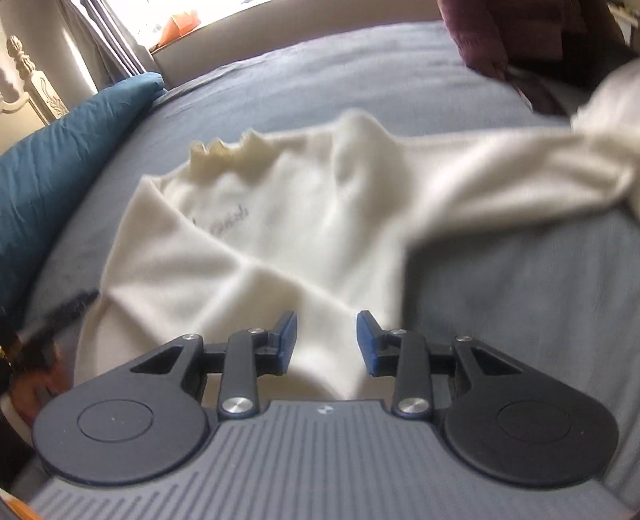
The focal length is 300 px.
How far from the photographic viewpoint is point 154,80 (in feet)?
2.545

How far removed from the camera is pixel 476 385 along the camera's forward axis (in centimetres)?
6.3

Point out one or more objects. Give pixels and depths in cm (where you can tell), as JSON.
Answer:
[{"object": "cream-white sweater", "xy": [280, 224]}, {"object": "grey bed", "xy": [520, 288], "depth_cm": 20.3}]

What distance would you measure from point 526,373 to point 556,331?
161mm

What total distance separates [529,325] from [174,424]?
22.8cm

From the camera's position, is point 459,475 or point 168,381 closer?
point 459,475

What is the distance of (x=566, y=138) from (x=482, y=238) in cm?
20.1

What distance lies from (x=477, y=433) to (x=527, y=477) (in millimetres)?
16

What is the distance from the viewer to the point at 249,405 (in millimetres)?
60

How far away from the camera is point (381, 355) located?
0.097 m

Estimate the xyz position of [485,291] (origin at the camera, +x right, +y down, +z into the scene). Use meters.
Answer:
(0.126, 0.017, 0.212)

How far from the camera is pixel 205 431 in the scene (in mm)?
51

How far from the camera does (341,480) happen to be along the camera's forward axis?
4.1cm

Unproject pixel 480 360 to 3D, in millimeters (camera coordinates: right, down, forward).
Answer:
(48, 29, 81)

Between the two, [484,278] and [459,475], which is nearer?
[459,475]

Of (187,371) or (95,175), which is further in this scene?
(95,175)

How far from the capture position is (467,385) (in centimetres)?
6.7

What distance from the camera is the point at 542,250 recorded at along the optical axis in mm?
213
